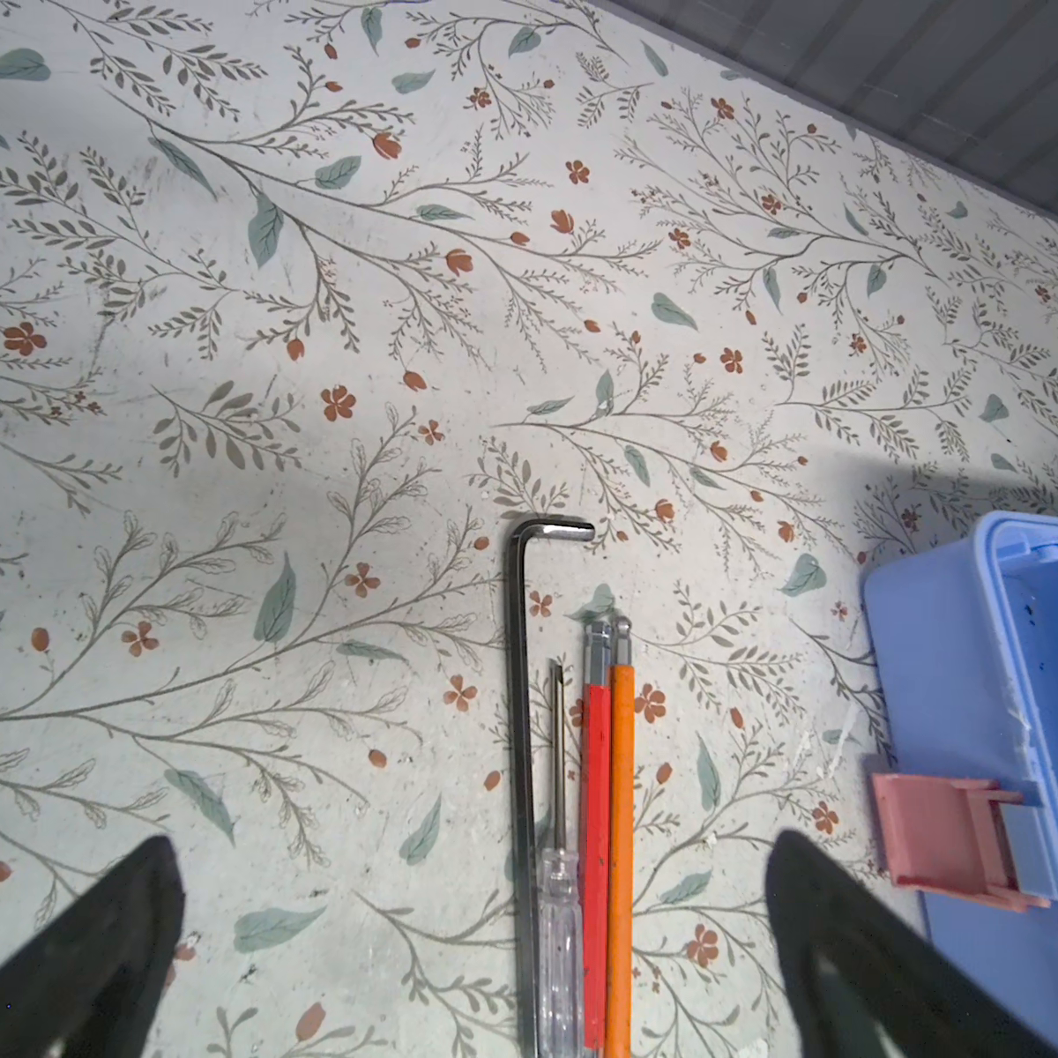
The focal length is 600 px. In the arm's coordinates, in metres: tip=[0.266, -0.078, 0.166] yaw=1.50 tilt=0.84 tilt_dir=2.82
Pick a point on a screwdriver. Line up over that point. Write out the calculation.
Screwdriver: pixel (555, 879)
Going straight down, the gripper lands at: (359, 803)
Gap right in the picture ≈ 0.079 m
Gap up in the picture ≈ -0.028 m
Picture right, in the arm's axes = (cos(yaw), sin(yaw)) = (cos(1.50), sin(1.50)) = (0.071, 0.997)
Picture up, in the arm's axes = (-sin(yaw), cos(yaw)) = (-0.997, 0.071)
Move = gap right × picture right + gap up × picture up = 0.079 × (0.071, 0.997) + (-0.028) × (-0.997, 0.071) = (0.034, 0.077) m
Target = tip + move = (0.266, -0.078) + (0.034, 0.077) = (0.300, -0.001) m
Length of the move = √(0.034² + 0.077²) = 0.084 m
Lined up already (within 0.02 m)? 0.084 ≥ 0.02, so no
